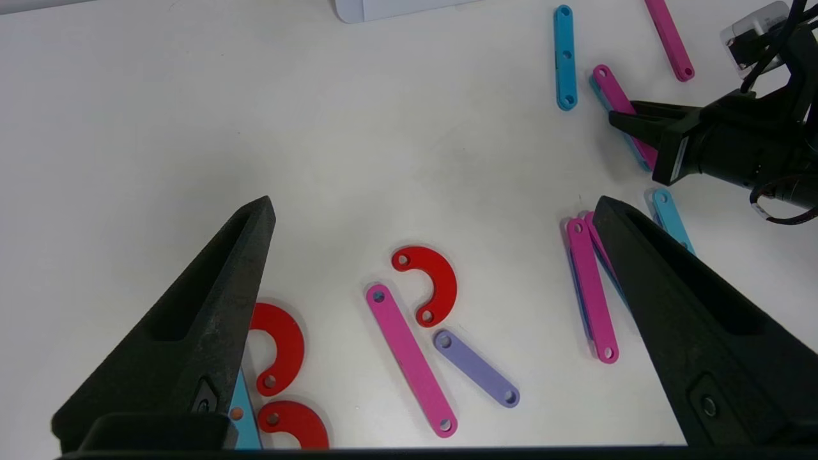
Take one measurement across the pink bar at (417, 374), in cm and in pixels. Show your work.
Physical size: about 13.1 cm
Opposite edges: (372, 287), (450, 436)
Apparent size = sqrt((450 - 372)^2 + (436 - 287)^2) = 168 px
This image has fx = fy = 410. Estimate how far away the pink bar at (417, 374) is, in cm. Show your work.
Depth = focal length * physical size / apparent size = 410 * 13.1 / 168 = 32.0 cm
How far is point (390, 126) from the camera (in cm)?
37.6
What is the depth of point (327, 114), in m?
0.37
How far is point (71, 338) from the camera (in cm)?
29.6
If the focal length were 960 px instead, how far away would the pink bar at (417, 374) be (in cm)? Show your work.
Depth = focal length * physical size / apparent size = 960 * 13.1 / 168 = 74.9 cm
